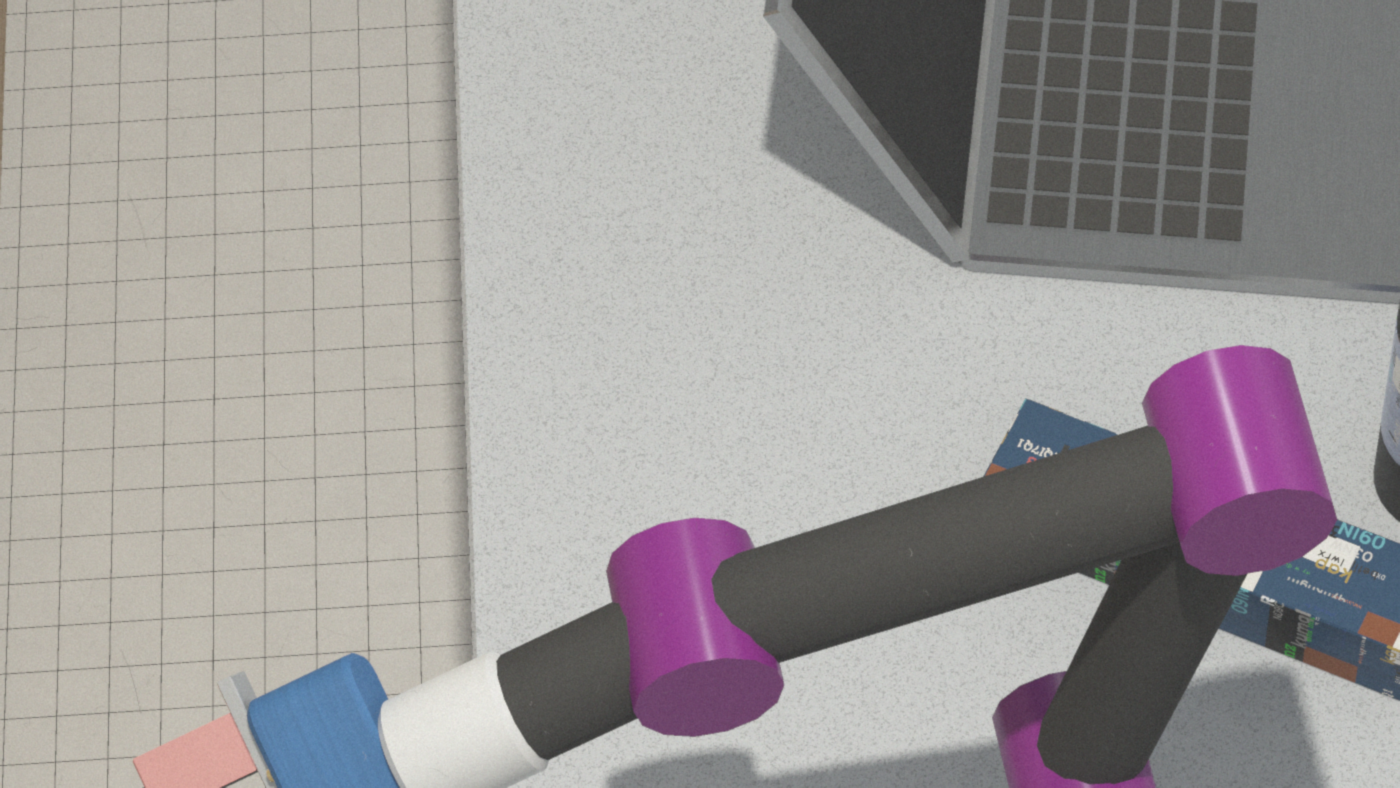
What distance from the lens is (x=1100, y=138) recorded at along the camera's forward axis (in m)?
2.10

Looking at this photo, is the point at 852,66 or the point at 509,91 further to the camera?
the point at 509,91

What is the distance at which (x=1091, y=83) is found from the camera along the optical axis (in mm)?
2121

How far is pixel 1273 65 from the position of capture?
2.12 metres

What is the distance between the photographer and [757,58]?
7.061 ft

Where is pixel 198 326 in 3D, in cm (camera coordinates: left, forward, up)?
(30.6, 290.3, 4.1)

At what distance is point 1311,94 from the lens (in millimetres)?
2115

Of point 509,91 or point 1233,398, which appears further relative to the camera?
point 509,91

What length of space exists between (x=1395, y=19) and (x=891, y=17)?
9.78 inches

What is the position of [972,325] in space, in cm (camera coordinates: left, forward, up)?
(-11.8, 206.9, 3.0)

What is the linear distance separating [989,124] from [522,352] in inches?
9.18

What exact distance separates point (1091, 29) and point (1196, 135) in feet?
0.24

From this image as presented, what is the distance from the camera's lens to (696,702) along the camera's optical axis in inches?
66.86

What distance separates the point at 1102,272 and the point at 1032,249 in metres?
0.03

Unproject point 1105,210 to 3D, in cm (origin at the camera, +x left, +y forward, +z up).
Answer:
(-17.7, 208.4, 8.0)

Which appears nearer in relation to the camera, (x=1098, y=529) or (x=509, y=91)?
(x=1098, y=529)

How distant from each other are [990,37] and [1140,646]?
0.50 metres

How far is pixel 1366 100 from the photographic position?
211.2 centimetres

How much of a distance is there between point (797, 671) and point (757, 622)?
11.77 inches

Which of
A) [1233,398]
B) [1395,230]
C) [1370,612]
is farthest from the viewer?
[1395,230]

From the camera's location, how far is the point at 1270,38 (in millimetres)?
2132

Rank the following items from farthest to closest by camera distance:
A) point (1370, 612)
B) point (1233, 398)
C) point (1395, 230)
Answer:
point (1395, 230) > point (1370, 612) > point (1233, 398)

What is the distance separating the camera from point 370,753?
5.650 ft
